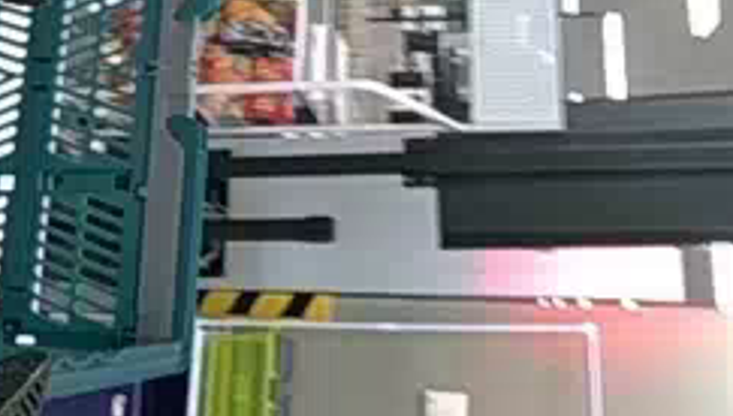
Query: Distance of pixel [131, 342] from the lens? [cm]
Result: about 45.1 cm
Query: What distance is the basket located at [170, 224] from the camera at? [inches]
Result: about 18.1 in
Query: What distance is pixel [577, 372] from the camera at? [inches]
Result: about 80.4 in
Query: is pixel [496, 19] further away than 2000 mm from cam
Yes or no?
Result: no
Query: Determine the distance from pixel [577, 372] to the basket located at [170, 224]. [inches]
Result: about 71.8 in
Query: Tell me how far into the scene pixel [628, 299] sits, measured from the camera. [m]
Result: about 2.082 m
